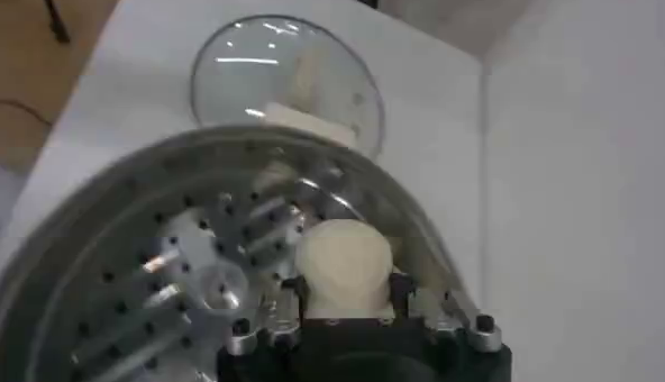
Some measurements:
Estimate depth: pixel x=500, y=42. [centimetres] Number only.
68.8

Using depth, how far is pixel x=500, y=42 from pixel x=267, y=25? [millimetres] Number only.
433

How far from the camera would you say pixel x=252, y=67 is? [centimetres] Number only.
53.3

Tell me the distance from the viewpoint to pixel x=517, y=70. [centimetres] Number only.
62.4

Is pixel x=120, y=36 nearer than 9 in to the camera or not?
No.

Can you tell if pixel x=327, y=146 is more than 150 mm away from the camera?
Yes.

